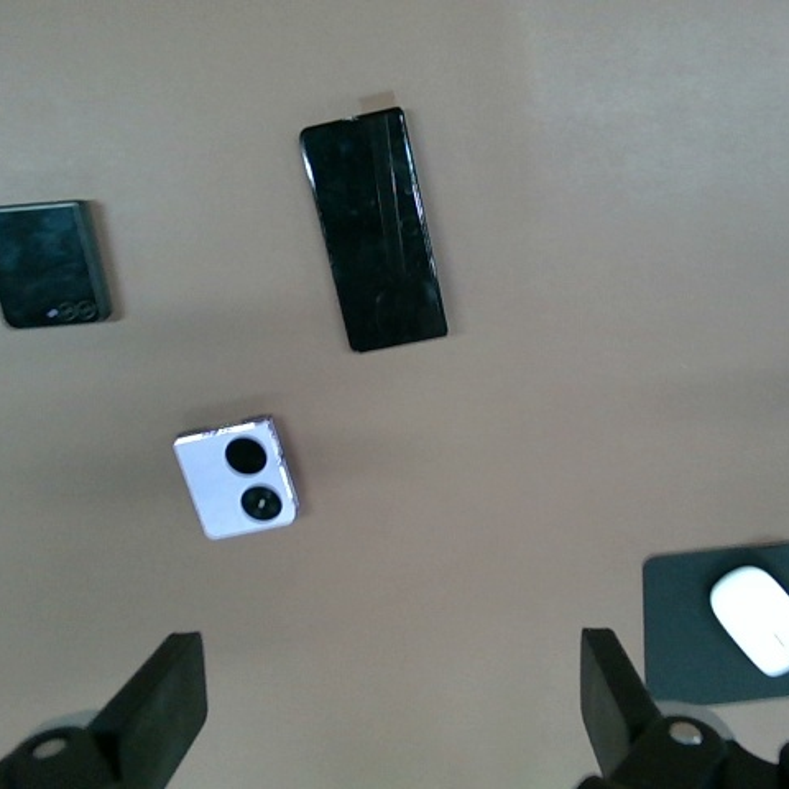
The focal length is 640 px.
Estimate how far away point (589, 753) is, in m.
0.585
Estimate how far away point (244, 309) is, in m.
0.462
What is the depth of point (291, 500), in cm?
48.9
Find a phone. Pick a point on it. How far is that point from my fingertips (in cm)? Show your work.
Where the fingertips would meet: pixel (395, 642), depth ≈ 16.4 cm
Phone: pixel (359, 156), depth ≈ 42.2 cm
Ahead = object depth − fingertip depth = 42.2 − 16.4 = 25.8 cm
Right of the fingertips ≈ -4.1 cm
Down from the fingertips ≈ -22.5 cm
Distance = √(ahead² + right² + down²) = √(25.8² + (-4.1)² + (-22.5)²) = 34.5 cm
